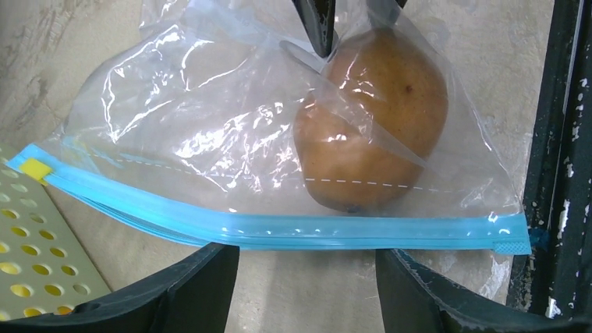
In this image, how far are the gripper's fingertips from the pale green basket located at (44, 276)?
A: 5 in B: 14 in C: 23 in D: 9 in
A
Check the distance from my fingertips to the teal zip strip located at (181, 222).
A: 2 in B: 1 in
A
